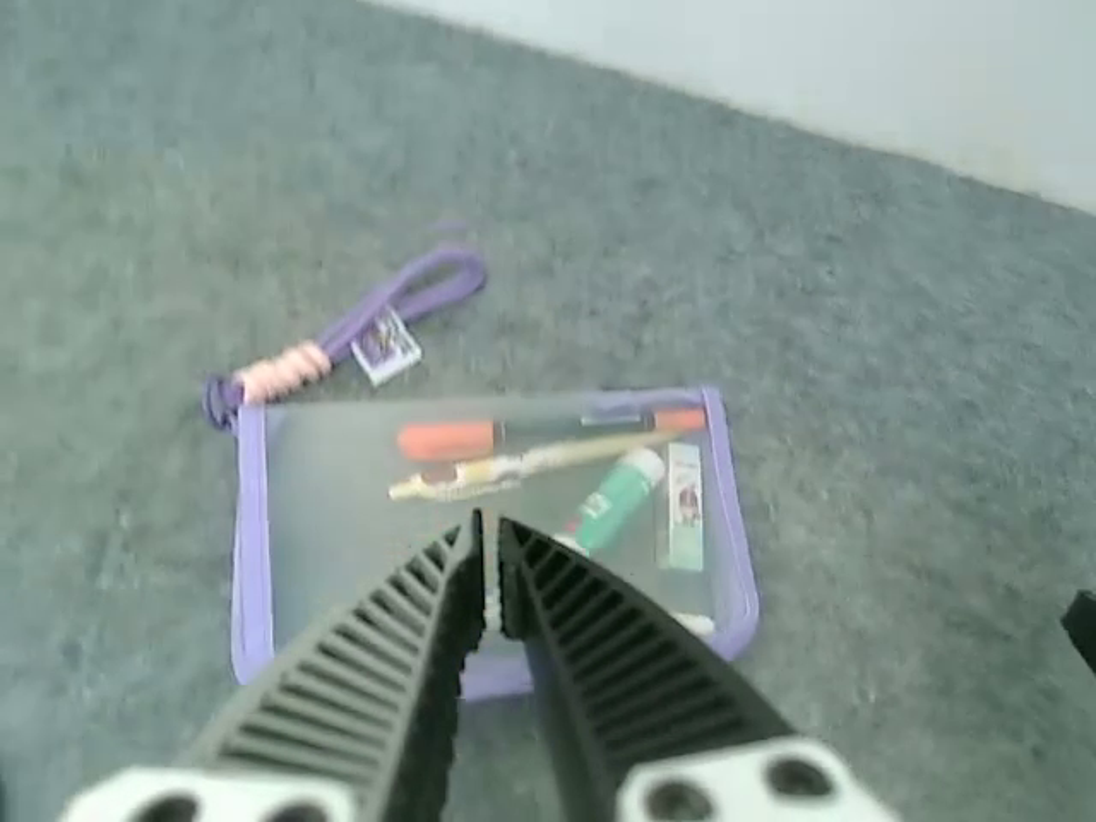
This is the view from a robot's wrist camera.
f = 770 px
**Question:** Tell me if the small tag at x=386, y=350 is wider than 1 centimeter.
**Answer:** Yes

